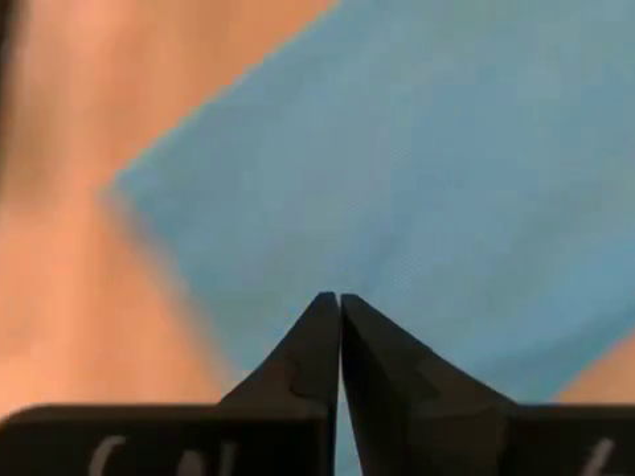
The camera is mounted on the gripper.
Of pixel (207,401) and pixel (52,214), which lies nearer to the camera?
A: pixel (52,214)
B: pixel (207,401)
B
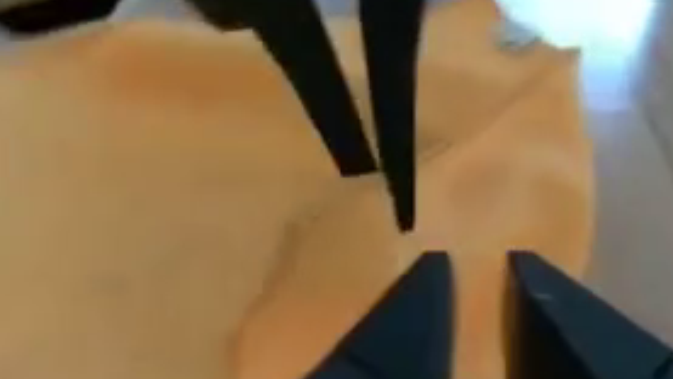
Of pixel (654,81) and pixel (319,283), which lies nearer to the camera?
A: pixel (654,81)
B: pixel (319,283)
B
